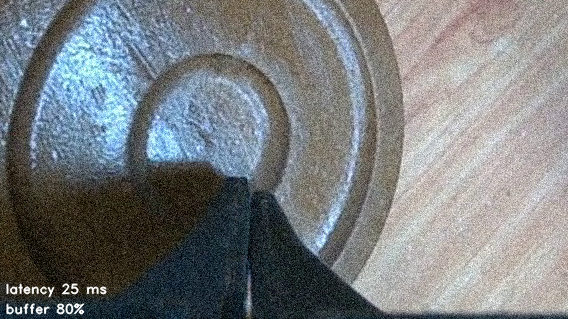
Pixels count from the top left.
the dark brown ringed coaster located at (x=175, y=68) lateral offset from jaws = 16 millimeters left
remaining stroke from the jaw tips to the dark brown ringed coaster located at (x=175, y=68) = 14 millimeters
